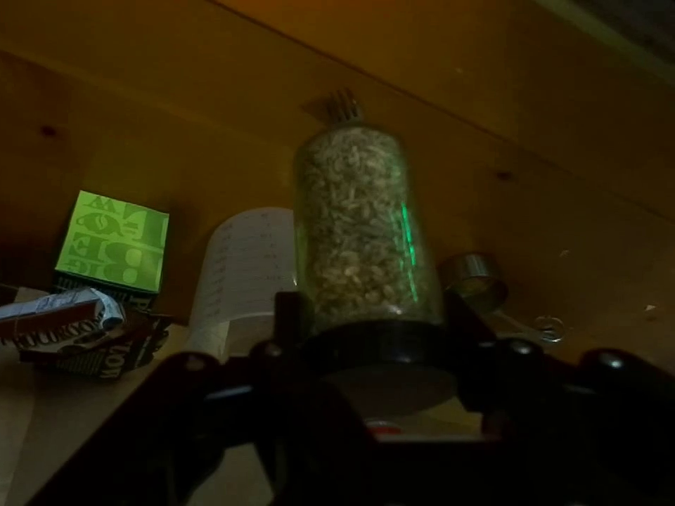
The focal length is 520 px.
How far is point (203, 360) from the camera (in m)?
0.119
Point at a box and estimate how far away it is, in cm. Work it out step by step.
Position in the image: (112, 248)
Opposite edges: (64, 239), (162, 260)
Apparent span = sqrt((162 - 64)^2 + (260 - 239)^2) = 100 px
Physical span: about 6.7 cm
Distance = focal length * physical span / apparent span = 520 * 6.7 / 100 = 34.8 cm
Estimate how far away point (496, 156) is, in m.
0.372
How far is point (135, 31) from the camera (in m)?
0.299
